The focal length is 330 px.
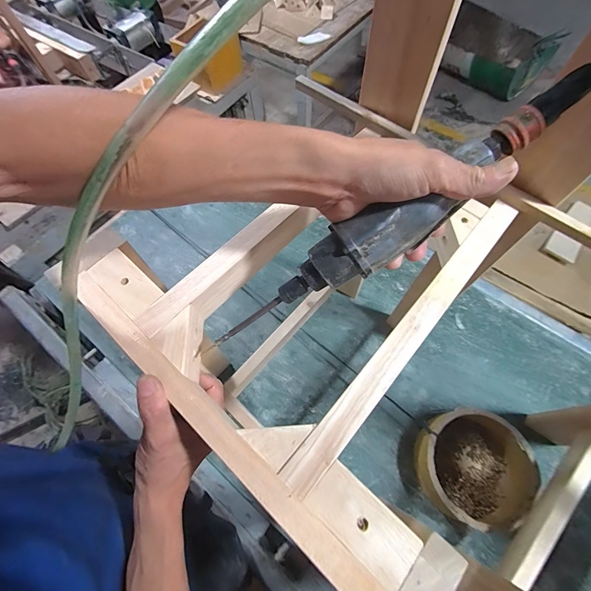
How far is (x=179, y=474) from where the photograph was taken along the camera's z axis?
12.22 inches

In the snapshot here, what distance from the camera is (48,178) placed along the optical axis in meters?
0.222

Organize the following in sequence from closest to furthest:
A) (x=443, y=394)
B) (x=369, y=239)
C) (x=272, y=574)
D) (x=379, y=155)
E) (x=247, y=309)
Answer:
1. (x=379, y=155)
2. (x=369, y=239)
3. (x=272, y=574)
4. (x=443, y=394)
5. (x=247, y=309)

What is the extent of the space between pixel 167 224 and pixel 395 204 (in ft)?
3.265

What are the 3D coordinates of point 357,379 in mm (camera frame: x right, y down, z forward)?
(56, 74, 295)

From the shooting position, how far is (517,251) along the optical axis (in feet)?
4.980

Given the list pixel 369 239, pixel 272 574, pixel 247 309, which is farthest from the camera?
pixel 247 309

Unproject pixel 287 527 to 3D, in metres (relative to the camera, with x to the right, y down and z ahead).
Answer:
(-0.006, 0.170, 0.248)

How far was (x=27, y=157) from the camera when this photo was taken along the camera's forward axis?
208 millimetres

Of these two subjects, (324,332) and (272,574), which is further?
(324,332)

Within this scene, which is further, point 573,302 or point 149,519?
point 573,302

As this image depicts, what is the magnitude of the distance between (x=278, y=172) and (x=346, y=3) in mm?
1708

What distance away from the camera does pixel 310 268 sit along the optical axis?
28.9 centimetres

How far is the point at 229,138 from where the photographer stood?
0.748ft

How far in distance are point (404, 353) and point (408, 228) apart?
0.116 metres

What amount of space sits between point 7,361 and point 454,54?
10.196ft

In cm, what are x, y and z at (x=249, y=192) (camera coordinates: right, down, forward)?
(-3.5, -8.0, 25.0)

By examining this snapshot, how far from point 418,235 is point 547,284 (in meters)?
1.586

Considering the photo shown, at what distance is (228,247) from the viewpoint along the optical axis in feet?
1.177

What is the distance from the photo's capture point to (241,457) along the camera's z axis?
10.61 inches

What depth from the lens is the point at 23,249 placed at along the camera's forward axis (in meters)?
1.034

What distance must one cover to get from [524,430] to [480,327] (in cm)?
25.6

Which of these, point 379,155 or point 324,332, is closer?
point 379,155
